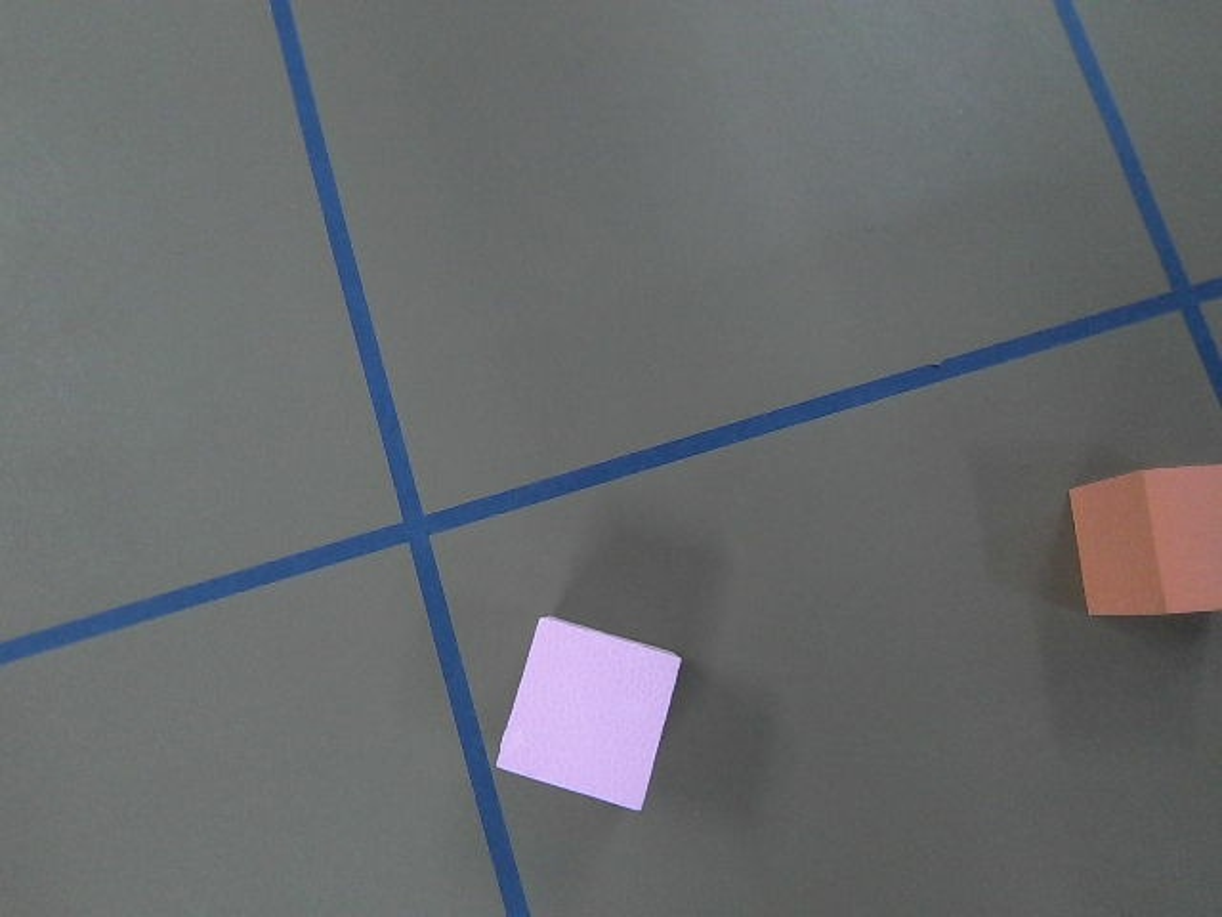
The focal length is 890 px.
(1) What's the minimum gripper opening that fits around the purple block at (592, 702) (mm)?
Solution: Something like 58 millimeters.
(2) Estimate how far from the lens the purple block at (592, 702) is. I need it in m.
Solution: About 0.353 meters from the camera.
